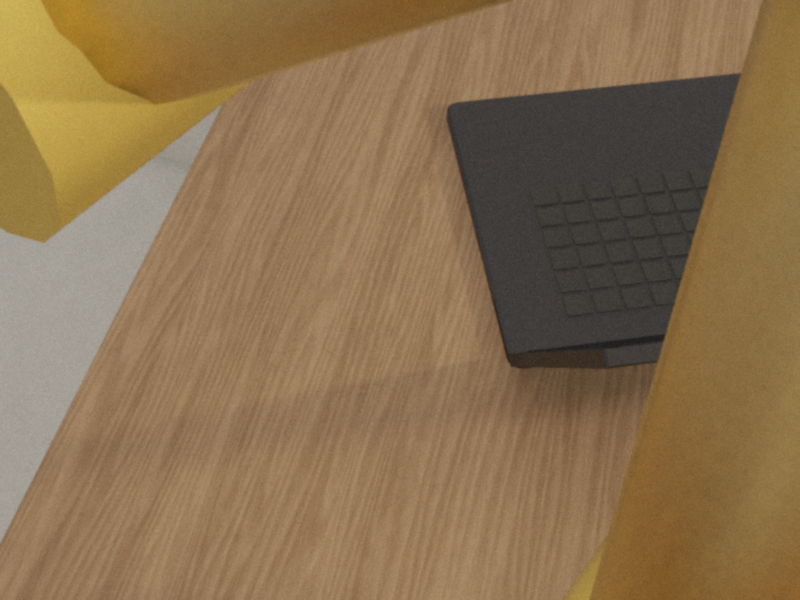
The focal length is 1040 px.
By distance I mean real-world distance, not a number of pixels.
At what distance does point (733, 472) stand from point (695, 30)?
0.689m

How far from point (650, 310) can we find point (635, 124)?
0.171 metres

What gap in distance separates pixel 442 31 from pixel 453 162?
150 mm

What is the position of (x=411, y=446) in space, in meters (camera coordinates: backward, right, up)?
(-0.611, 0.007, -0.086)

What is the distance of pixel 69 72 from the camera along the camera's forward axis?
0.843 ft

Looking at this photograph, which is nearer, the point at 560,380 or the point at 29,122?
the point at 29,122

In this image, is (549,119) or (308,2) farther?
(549,119)

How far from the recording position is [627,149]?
744 millimetres

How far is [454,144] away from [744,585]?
1.753ft

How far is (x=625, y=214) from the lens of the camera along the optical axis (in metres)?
0.705

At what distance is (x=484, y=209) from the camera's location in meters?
0.710

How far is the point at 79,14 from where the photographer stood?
24.3cm

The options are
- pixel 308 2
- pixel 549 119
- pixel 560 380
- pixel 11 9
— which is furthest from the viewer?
pixel 549 119

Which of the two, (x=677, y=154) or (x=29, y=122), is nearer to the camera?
(x=29, y=122)

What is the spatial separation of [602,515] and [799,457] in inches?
15.24

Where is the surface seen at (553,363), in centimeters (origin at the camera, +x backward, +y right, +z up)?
(-51.9, 7.6, -3.2)

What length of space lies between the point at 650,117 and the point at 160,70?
572 millimetres

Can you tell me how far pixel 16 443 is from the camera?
4.374 ft

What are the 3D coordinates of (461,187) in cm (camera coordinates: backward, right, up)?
(-73.9, 4.4, 8.0)

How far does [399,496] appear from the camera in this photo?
1.941ft

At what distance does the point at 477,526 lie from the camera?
22.84 inches

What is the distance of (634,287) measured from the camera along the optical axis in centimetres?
66.6

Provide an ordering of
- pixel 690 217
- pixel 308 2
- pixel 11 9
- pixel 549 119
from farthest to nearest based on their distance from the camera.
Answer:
pixel 549 119 → pixel 690 217 → pixel 11 9 → pixel 308 2
